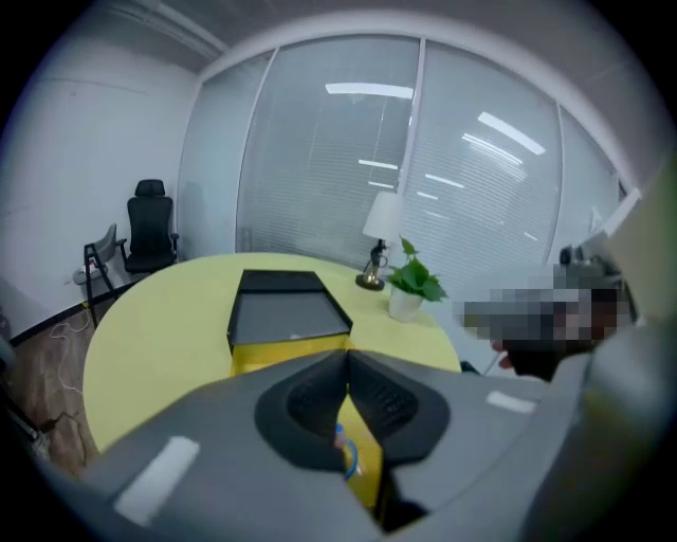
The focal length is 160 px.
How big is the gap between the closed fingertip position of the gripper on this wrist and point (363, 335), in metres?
0.28

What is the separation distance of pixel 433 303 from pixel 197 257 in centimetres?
206.5

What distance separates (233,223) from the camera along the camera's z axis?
3.456 ft

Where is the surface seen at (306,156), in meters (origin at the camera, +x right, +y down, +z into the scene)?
(-0.204, -0.678, 0.815)

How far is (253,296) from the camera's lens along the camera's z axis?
1.030ft

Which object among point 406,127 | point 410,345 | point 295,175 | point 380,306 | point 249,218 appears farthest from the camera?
point 249,218

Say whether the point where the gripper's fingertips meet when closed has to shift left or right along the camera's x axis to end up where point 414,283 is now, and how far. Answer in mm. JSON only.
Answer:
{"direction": "right", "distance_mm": 174}

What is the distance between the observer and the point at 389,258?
0.86 m

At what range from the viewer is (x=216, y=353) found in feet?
0.73

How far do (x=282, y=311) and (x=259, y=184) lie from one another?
1.01m

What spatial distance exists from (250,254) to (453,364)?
3.017 ft

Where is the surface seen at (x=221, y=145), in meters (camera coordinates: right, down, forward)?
(-0.962, -1.012, 0.909)

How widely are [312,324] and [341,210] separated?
0.72 metres

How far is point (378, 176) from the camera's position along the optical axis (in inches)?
29.89

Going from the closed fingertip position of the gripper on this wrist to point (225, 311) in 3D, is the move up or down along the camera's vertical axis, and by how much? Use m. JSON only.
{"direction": "down", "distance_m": 0.047}

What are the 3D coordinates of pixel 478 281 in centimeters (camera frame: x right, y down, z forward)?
(80.4, 6.2, 75.9)

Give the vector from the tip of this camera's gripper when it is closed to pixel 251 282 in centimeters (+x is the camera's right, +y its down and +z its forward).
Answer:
(-21.6, -2.6, 23.2)

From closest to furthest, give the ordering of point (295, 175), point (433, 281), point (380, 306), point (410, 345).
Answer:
1. point (410, 345)
2. point (433, 281)
3. point (380, 306)
4. point (295, 175)

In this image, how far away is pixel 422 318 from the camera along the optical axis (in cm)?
49.0

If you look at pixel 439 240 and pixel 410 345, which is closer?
pixel 410 345

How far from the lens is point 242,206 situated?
1.01 m

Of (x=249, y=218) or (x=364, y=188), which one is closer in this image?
(x=364, y=188)

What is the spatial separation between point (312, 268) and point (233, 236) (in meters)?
0.81

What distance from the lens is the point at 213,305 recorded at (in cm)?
33.8

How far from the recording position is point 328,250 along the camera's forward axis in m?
0.94

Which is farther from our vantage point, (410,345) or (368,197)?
(368,197)

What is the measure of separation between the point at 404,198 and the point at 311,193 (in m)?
0.52
